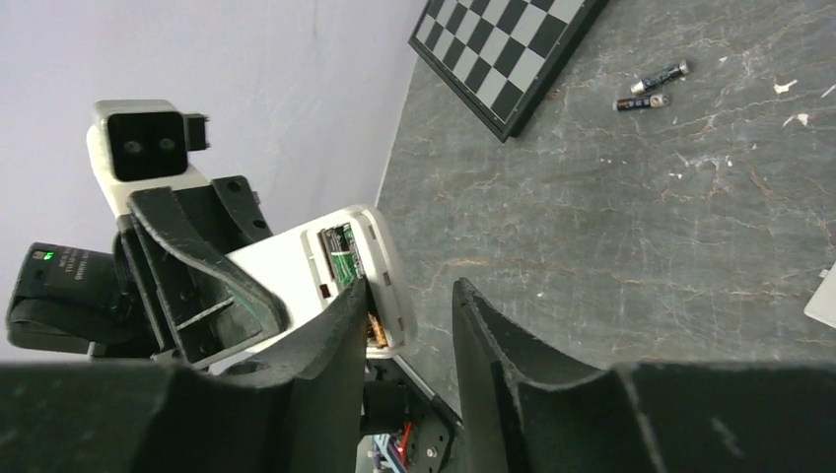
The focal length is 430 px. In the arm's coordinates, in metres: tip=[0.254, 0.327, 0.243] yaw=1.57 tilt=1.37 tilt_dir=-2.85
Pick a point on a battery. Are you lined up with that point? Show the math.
Battery: at (657, 101)
Where the gripper would land if it went straight down: (411, 285)
Error right in the picture ≈ 0.003 m
Error up in the picture ≈ 0.170 m
Picture right, in the arm's axes = (cos(yaw), sin(yaw)) = (cos(1.57), sin(1.57)) = (0.001, 1.000)
Picture up, in the arm's axes = (-sin(yaw), cos(yaw)) = (-1.000, 0.001)
Move = error right * picture right + error up * picture up = 0.003 * (0.001, 1.000) + 0.170 * (-1.000, 0.001) = (-0.170, 0.003) m
New position = tip + move = (0.254, 0.327) + (-0.170, 0.003) = (0.084, 0.330) m
Distance to move = sqrt((-0.170)^2 + 0.003^2) = 0.170 m
Lined up (within 0.02 m)? 0.170 >= 0.02, so no
